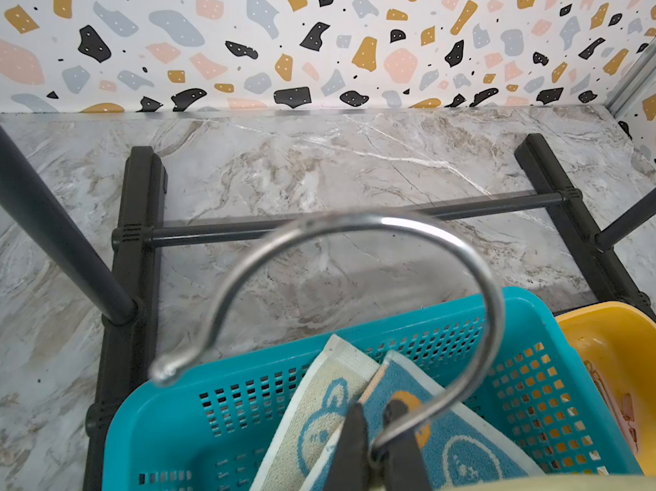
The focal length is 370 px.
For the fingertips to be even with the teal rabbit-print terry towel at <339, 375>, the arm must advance 133 mm.
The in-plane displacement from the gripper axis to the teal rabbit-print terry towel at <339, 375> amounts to 24 mm to the left and 139 mm down.
